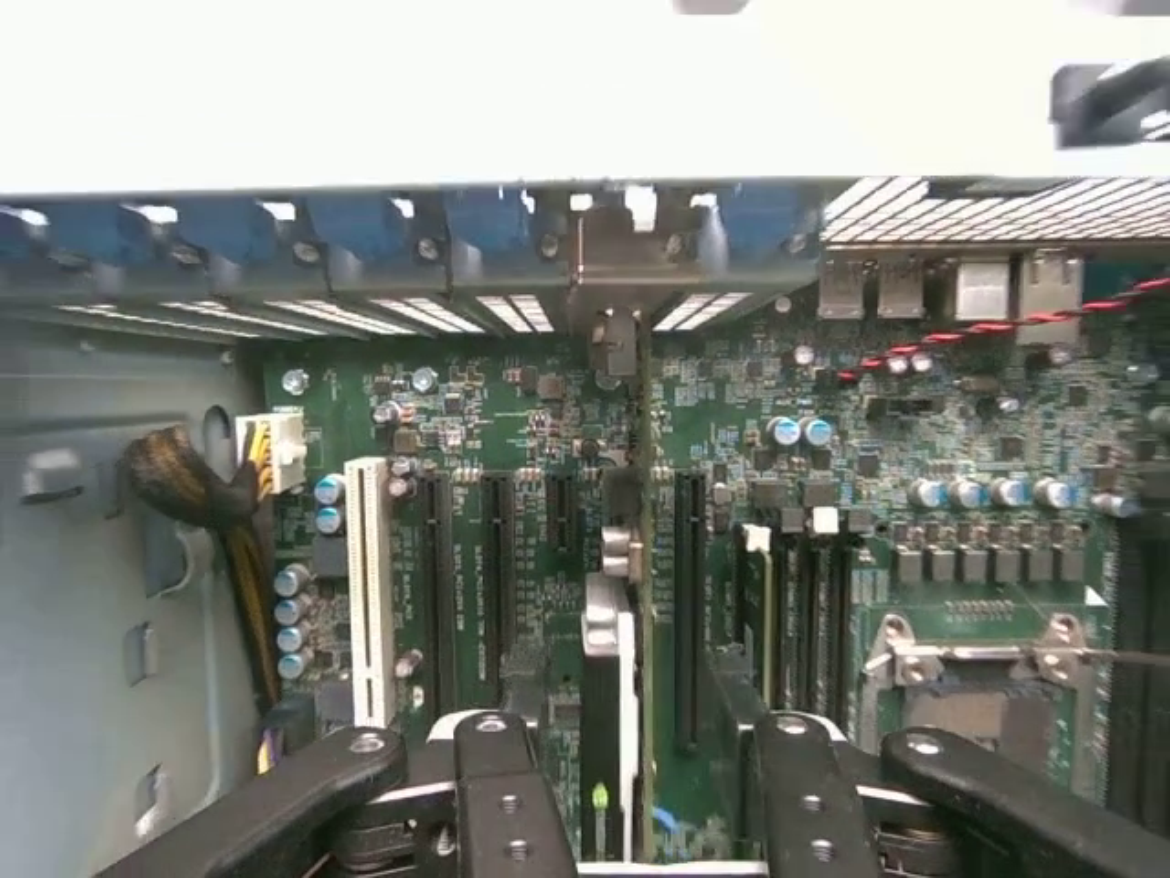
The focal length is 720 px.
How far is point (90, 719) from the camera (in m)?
0.161
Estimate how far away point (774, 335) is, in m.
0.228
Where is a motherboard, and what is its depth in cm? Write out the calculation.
Location: (847, 520)
Edge pixels: (279, 623), (1115, 536)
Size in the image = √((1115 - 279)² + (623 - 536)²) = 841 px
Actual size ≈ 27.2 cm
Distance from the camera = focal length × actual size / size in the image = 720 × 27.2 / 841 = 23.3 cm
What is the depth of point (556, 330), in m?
0.215
